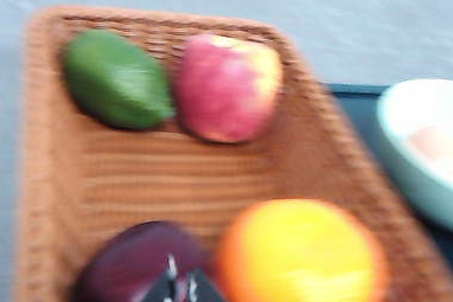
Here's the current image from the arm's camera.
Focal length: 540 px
**Was the camera aimed too far left to have the dark purple fruit seen at 131,271 centred? Answer in JSON.**
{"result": "no"}

**If the dark purple fruit seen at 131,271 were slid sideways to the nearer side edge of the photo, which edge would it reach, left or right? Answer in JSON.**
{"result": "left"}

**If you counted objects on each side of the photo's vertical midline, which side's count, left or right, would leave out the green oval fruit seen at 119,82? Answer in JSON.**
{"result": "right"}

**Dragging both straight at the camera, does the green oval fruit seen at 119,82 reach it before the dark purple fruit seen at 131,271? Answer in JSON.**
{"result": "no"}

